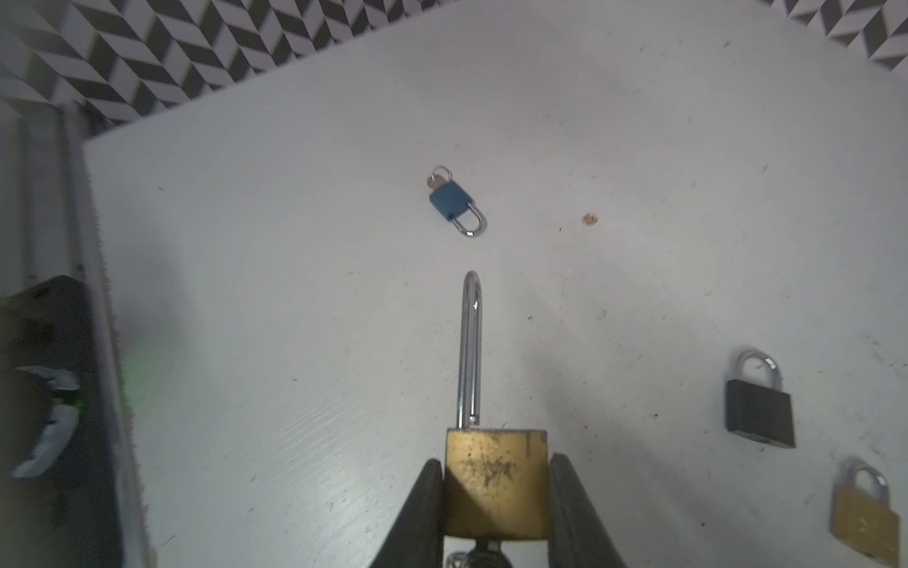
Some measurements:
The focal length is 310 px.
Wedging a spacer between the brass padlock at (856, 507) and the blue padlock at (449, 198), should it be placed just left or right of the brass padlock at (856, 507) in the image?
left

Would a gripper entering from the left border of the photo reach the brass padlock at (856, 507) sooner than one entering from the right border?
no

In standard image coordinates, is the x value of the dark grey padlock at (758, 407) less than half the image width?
no

